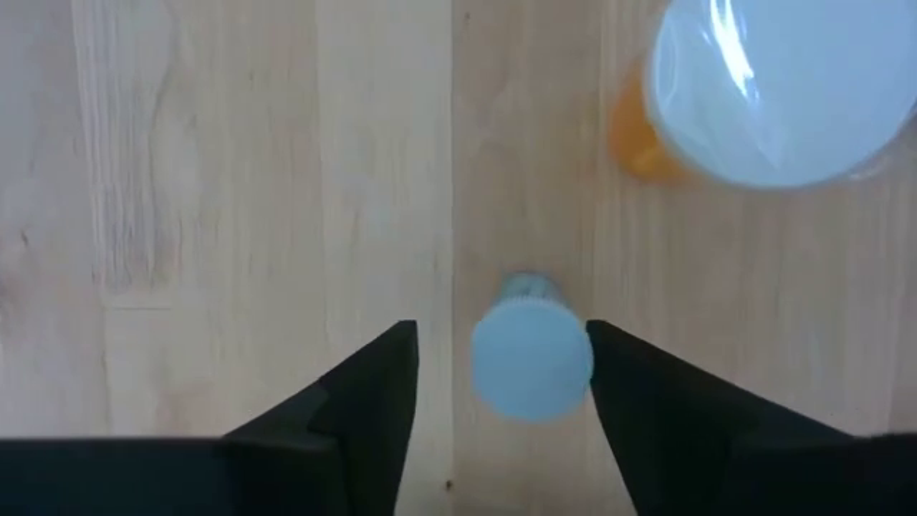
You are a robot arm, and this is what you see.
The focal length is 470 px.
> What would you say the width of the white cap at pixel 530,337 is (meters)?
Approx. 0.025 m.
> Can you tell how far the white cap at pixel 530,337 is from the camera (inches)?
Approx. 3.8 in.
